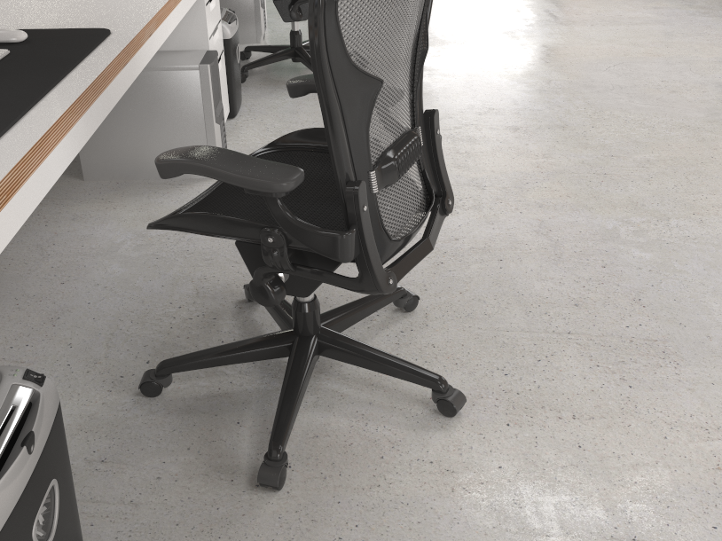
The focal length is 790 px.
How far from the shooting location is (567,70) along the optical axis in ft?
14.2

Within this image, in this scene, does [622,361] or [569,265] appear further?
[569,265]

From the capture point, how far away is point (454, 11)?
571 cm

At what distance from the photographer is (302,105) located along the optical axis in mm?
3843

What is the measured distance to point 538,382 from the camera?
1.96 meters

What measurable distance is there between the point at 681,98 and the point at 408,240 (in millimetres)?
2831

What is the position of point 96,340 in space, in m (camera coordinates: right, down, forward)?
(-0.71, 0.19, 2.15)

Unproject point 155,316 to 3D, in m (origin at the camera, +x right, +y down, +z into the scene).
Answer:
(-0.58, 0.13, 2.25)

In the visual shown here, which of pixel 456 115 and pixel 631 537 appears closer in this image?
pixel 631 537

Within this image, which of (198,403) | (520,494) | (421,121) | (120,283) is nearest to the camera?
(520,494)

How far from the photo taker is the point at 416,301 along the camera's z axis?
2.24 meters

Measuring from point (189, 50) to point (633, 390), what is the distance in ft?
6.83

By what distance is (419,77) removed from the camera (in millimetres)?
1662

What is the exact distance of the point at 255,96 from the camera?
13.1 ft

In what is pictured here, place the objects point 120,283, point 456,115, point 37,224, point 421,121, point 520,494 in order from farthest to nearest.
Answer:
1. point 456,115
2. point 37,224
3. point 120,283
4. point 421,121
5. point 520,494

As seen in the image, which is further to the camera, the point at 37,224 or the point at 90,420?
the point at 37,224

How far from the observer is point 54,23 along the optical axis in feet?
6.81

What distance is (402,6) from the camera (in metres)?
1.45

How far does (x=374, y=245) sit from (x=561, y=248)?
1.23 metres

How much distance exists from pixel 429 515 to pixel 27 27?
158 cm

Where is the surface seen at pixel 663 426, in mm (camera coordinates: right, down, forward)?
(697, 357, 1822)

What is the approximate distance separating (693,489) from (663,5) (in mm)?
5085

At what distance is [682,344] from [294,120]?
216 cm
